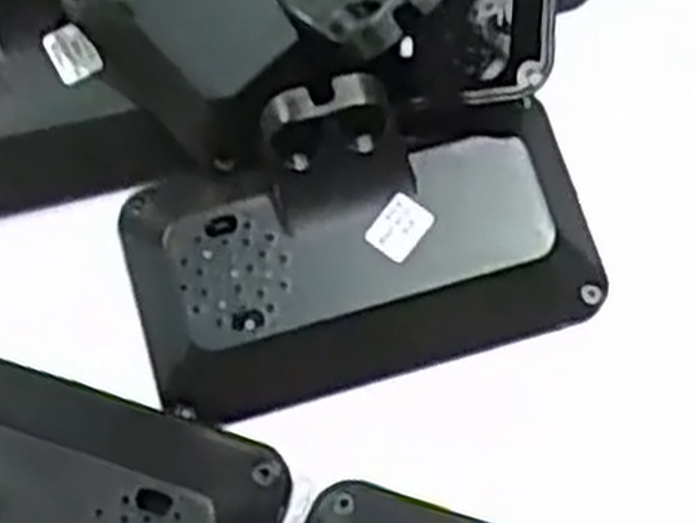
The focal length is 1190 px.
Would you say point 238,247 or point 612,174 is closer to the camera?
point 238,247

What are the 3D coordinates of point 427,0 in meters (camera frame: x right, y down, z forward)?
(0.025, -0.084, 0.381)

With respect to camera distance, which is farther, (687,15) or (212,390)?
(687,15)

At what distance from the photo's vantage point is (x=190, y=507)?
368mm

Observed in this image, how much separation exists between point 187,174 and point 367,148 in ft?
0.224

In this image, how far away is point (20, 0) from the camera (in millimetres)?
415

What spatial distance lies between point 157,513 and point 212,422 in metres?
0.043

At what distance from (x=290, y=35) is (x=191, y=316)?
101 millimetres

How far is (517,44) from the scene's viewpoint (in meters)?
0.415

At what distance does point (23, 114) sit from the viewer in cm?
42.0

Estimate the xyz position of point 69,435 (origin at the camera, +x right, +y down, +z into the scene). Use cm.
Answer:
(-8.8, 5.5, 37.4)

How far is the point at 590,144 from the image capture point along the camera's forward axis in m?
0.514

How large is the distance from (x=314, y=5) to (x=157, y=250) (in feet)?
0.325

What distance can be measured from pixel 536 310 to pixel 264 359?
0.305ft

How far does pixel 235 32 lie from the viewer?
0.401 metres

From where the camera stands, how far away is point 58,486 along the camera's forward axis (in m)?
0.369

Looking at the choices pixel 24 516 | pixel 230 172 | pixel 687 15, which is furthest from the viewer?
pixel 687 15

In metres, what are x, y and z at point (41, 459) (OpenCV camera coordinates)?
(-0.096, 0.062, 0.374)

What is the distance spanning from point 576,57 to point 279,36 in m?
0.158

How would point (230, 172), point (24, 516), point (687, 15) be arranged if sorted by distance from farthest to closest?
point (687, 15) → point (230, 172) → point (24, 516)

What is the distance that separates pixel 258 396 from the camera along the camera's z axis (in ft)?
1.313

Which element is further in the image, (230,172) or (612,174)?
(612,174)

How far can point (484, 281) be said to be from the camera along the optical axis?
1.309ft
